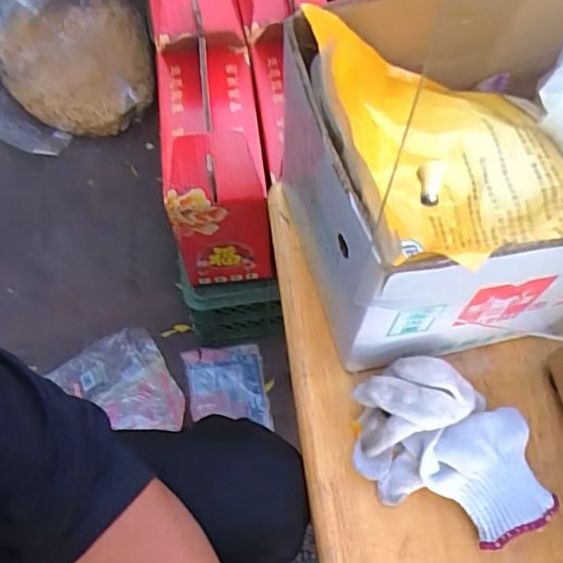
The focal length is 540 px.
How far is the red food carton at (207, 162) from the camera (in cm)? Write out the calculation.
Edges: (194, 38), (221, 283)
True span ~ 38.7 cm
Span in the image = sqrt((221 - 194)**2 + (283 - 38)**2) = 246 px
Depth = focal length * true span / span in the image = 540 * 38.7 / 246 = 85.0 cm
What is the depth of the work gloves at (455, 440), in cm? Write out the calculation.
Edges: (354, 390), (546, 521)
True span ~ 18.9 cm
Span in the image = sqrt((546 - 354)**2 + (521 - 390)**2) = 232 px
Depth = focal length * true span / span in the image = 540 * 18.9 / 232 = 44.0 cm
